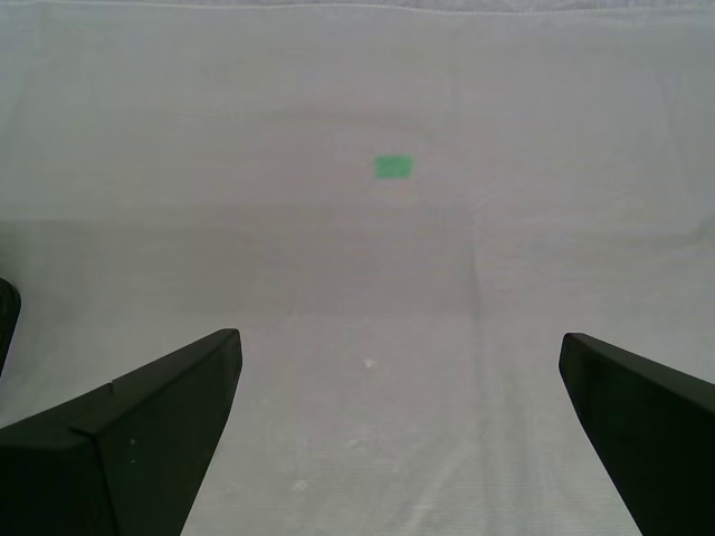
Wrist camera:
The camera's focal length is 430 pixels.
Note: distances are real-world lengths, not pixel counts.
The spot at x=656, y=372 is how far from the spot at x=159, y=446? About 9.0 cm.
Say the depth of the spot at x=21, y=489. About 4.6 cm.
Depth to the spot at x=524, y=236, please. About 31.1 cm.
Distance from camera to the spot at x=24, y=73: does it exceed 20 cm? Yes.
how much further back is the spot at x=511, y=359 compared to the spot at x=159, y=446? About 21.1 cm.
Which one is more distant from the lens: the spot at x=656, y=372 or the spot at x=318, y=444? The spot at x=318, y=444.
